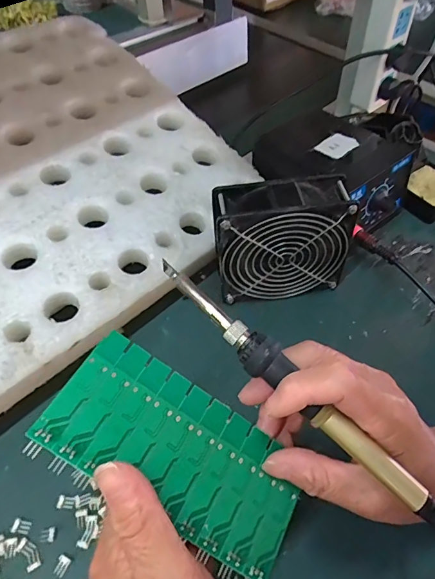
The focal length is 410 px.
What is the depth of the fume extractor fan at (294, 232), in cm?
38.1
